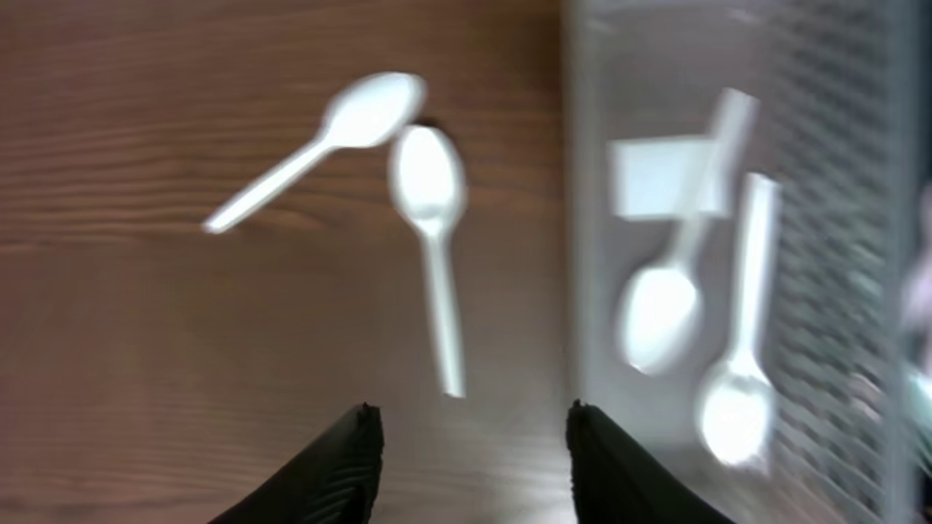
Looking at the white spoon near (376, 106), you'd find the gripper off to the right in this shot.
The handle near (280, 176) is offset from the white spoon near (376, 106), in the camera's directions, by 7 centimeters left, 4 centimeters down and 1 centimeter forward.
